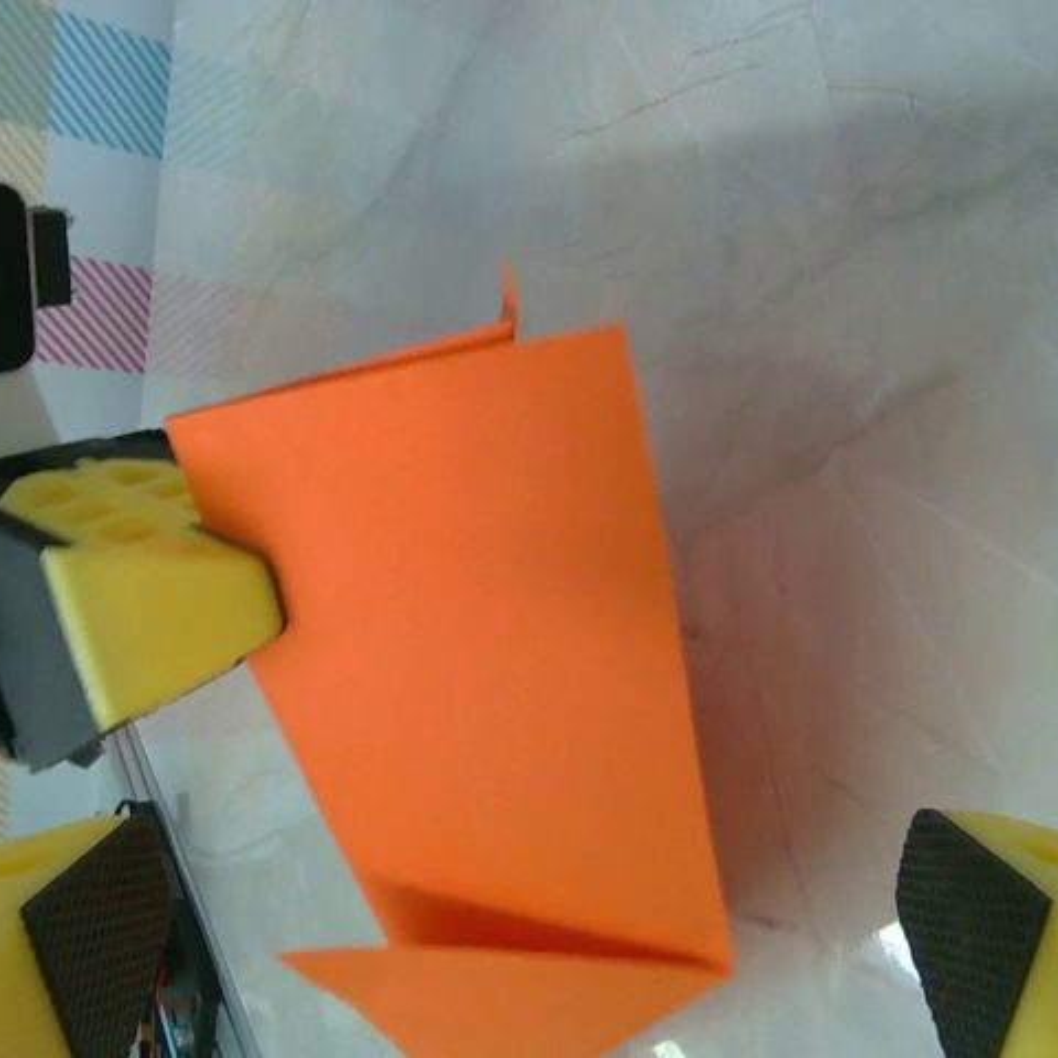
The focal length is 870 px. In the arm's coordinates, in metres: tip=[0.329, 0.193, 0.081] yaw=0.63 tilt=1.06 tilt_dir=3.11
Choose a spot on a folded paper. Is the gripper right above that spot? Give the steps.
Folded paper: pixel (483, 642)
Where the gripper would land: (911, 783)
Offset right in the image: about -0.036 m
Offset up in the image: about 0.022 m
Image right, in the arm's axes = (cos(yaw), sin(yaw)) = (cos(0.63), sin(0.63)) = (0.808, 0.589)
Image up, in the arm's axes = (-sin(yaw), cos(yaw)) = (-0.589, 0.808)
Move = offset right * image right + offset up * image up = -0.036 * (0.808, 0.589) + 0.022 * (-0.589, 0.808) = (-0.042, -0.003) m
Goal = tip + move = (0.329, 0.193) + (-0.042, -0.003) = (0.287, 0.190) m
Distance to move = sqrt((-0.042)^2 + (-0.003)^2) = 0.042 m
Lined up (within 0.02 m)? 0.042 >= 0.02, so no
